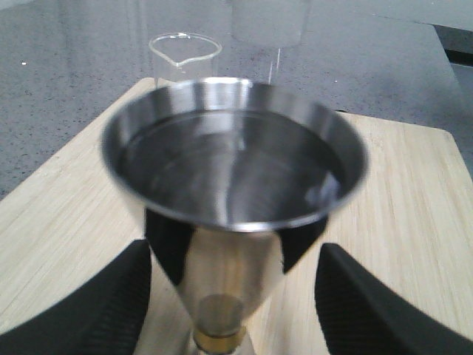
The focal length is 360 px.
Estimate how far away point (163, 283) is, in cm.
17.3
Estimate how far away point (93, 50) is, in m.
0.440
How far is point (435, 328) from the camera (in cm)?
7.1
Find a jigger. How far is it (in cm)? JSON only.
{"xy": [232, 169], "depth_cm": 8.8}
